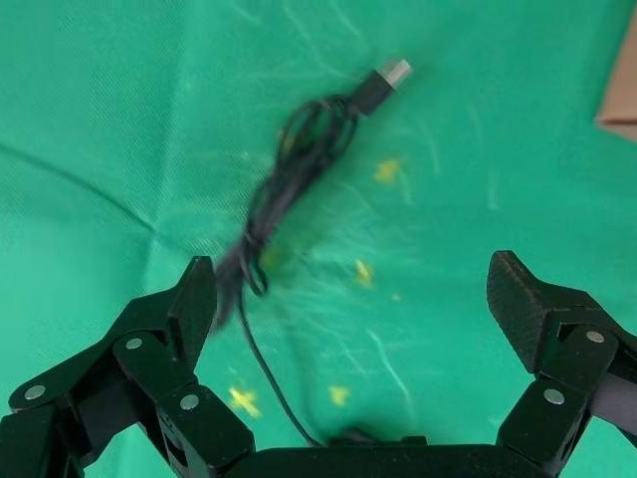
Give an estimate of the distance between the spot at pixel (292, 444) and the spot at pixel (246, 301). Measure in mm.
103

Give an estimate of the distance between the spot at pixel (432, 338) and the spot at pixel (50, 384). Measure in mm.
234

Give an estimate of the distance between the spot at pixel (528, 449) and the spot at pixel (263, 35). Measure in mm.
202

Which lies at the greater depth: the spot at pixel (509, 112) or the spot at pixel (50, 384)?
spot at pixel (509, 112)

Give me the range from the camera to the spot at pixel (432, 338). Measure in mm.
281

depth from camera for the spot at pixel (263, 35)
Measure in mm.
209

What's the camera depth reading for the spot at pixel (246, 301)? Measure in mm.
240

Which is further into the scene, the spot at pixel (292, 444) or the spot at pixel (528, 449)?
spot at pixel (292, 444)

